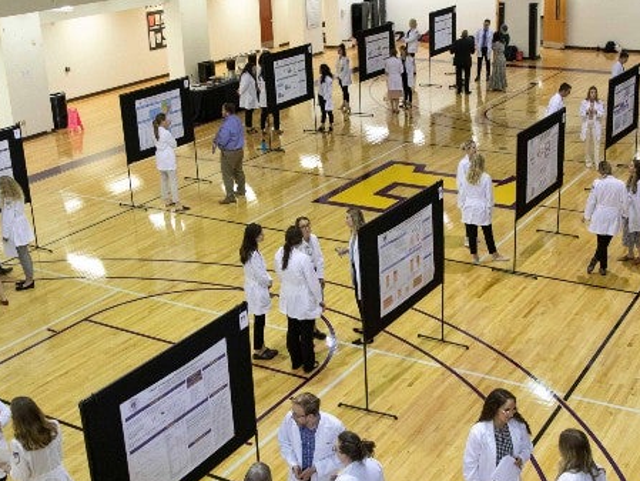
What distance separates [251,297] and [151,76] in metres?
18.7

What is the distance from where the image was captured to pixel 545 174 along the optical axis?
497 inches

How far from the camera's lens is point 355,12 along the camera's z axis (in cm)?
3158

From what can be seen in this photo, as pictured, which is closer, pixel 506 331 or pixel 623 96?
pixel 506 331

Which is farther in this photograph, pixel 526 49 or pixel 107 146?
pixel 526 49

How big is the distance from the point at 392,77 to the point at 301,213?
7.13 meters

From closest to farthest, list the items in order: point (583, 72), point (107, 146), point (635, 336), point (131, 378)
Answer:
point (131, 378)
point (635, 336)
point (107, 146)
point (583, 72)

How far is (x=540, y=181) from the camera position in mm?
12537

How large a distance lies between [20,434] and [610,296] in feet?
25.6

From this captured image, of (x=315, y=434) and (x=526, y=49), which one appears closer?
(x=315, y=434)

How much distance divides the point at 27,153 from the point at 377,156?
288 inches

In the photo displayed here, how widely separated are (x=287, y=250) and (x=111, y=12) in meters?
18.0

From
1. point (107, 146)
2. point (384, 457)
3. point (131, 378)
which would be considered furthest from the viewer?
point (107, 146)

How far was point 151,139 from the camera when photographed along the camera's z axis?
16036mm

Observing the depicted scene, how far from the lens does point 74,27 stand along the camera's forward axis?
2460cm

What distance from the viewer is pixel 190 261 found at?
44.2 ft

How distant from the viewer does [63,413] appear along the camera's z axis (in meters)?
9.63

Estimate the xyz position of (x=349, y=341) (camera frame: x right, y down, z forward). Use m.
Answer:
(0.34, 1.15, 10.95)

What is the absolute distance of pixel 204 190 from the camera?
16.9m

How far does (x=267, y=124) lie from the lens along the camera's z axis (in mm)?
20866

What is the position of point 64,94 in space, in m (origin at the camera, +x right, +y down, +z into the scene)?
(-5.87, -3.34, 22.25)

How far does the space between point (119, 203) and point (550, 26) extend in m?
17.7

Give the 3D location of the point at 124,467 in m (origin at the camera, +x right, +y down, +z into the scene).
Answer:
(-1.26, 1.46, 6.18)
